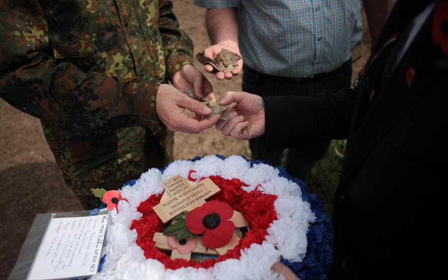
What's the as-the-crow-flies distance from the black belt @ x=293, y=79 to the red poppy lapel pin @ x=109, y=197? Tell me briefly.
81.8cm or so.
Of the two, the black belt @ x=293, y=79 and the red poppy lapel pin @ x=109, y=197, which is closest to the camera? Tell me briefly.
That would be the red poppy lapel pin.
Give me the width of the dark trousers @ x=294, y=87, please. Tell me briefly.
Maybe 39.5cm.
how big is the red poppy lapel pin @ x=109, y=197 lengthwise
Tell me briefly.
Around 8.4cm long.
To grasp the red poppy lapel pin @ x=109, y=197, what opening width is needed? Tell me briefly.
Close to 4.1cm.
